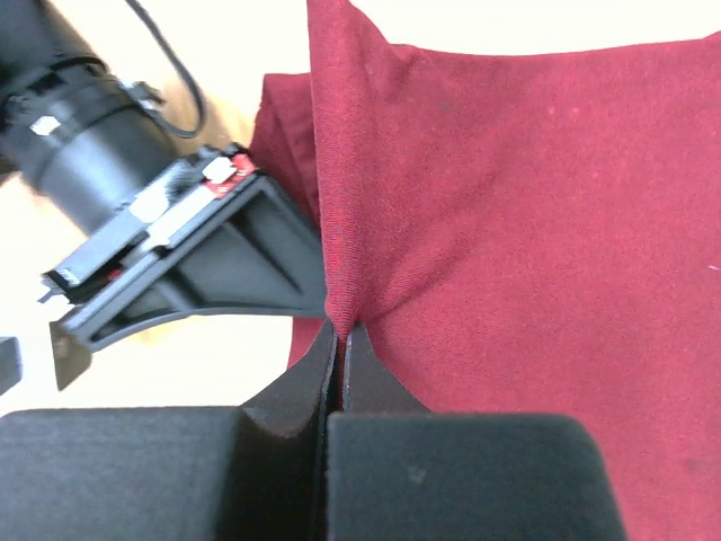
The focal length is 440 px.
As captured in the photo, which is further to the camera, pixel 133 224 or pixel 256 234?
pixel 256 234

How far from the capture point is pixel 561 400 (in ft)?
0.676

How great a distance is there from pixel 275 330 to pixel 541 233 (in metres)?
0.149

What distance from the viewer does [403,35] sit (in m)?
0.226

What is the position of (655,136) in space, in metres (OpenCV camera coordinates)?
(0.139, -0.067, 0.207)

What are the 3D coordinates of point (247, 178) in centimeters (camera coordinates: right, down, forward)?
(-4.8, -4.0, 18.1)

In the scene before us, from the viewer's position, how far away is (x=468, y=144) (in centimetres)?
20.8

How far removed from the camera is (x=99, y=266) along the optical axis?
0.175 m

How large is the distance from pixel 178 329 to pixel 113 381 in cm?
5.7

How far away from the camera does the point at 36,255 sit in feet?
0.893

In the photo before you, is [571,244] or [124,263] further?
[571,244]

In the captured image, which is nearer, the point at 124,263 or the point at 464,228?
the point at 124,263

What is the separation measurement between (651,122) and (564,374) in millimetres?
127

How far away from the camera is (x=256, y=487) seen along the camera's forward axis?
0.042 m

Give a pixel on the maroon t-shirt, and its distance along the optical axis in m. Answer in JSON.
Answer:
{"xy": [518, 203], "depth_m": 0.210}

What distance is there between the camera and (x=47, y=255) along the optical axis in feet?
0.889

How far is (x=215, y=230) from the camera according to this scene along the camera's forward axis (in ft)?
0.611

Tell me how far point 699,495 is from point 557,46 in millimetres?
226
